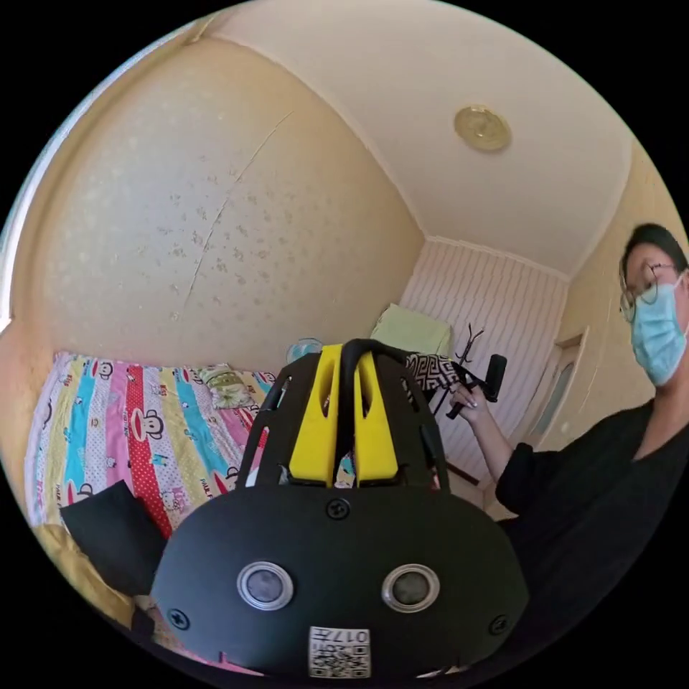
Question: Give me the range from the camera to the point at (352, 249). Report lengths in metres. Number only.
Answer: 1.93

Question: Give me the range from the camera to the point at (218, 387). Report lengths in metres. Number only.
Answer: 1.26

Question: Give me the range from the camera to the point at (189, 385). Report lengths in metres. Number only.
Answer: 1.15

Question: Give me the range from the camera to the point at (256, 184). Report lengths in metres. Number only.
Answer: 1.04

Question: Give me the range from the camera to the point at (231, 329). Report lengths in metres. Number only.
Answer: 1.45

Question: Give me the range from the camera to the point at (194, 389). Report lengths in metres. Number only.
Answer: 1.15

